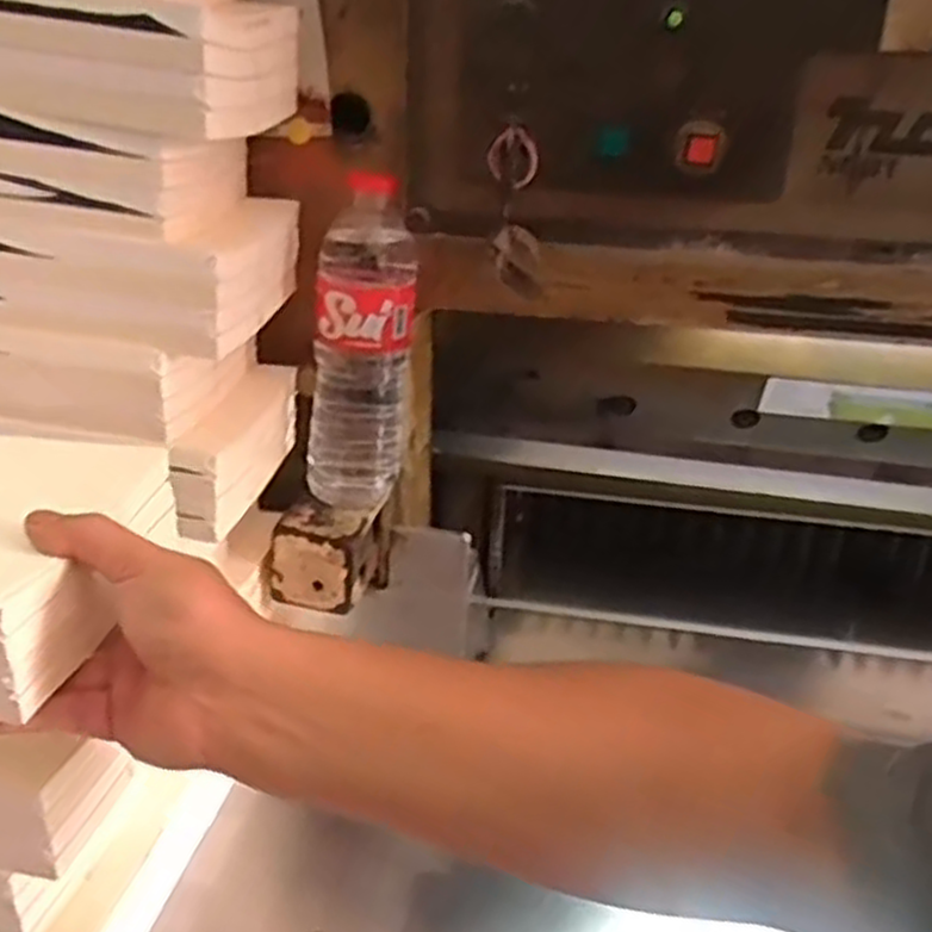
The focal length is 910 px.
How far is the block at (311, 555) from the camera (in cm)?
64.8
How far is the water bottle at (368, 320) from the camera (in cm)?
63.4
